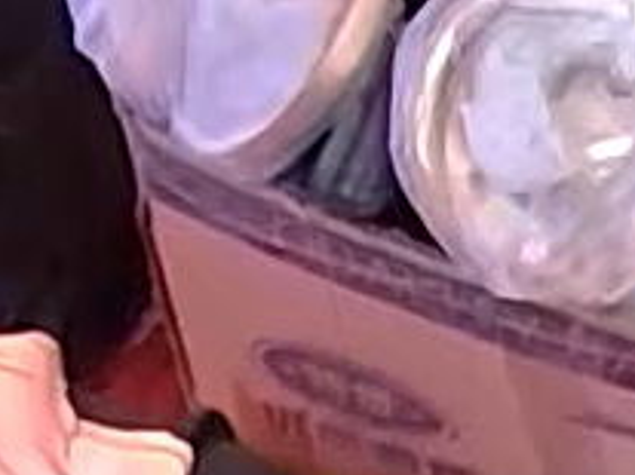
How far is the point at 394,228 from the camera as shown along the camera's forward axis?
70.5 centimetres

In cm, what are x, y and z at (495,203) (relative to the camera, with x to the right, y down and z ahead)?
(7.0, -1.3, 67.7)

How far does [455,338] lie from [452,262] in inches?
3.04

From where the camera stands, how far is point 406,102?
67.1cm

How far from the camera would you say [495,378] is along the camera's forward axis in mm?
767

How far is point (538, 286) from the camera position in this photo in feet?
2.173

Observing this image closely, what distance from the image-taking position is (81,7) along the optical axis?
779 mm

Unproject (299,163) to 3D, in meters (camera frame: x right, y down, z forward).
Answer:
(-0.007, -0.030, 0.716)

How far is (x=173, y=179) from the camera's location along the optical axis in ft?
2.576

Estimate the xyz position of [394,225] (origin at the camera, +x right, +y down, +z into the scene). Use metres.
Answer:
(0.031, -0.005, 0.702)

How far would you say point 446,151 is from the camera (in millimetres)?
680

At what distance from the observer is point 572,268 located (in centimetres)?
66.2

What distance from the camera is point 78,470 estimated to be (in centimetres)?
30.8
